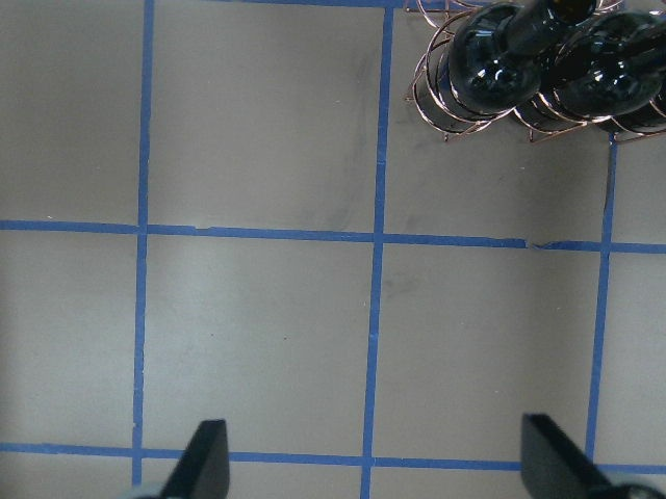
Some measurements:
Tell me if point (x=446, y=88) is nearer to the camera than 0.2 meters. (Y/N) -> N.
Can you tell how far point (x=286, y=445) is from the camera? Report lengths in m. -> 0.509 meters.
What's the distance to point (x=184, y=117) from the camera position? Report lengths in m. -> 0.488 meters.
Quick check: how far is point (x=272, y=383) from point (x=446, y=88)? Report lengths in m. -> 0.335 meters.
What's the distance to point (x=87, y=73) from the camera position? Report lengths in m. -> 0.485 meters.
